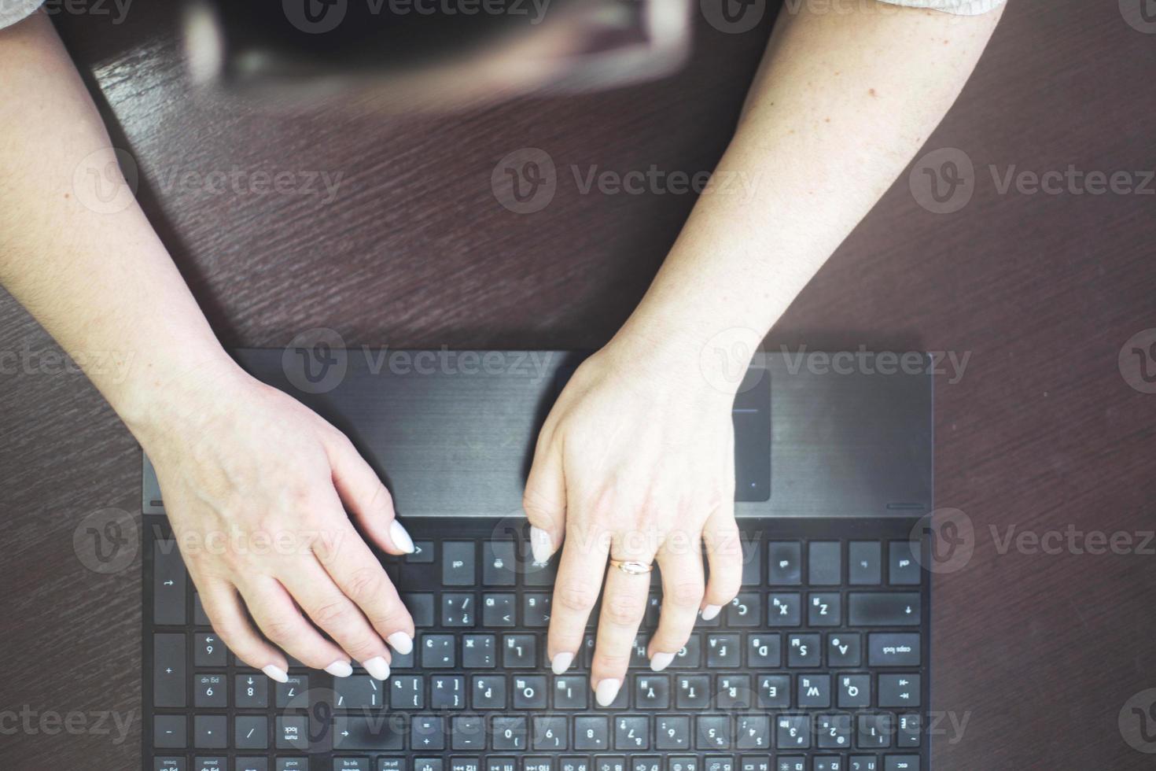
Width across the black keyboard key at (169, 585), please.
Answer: That'd be about 15 mm.
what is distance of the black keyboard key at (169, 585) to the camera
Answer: 512 mm.
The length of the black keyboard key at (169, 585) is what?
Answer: I'd say 38 mm.
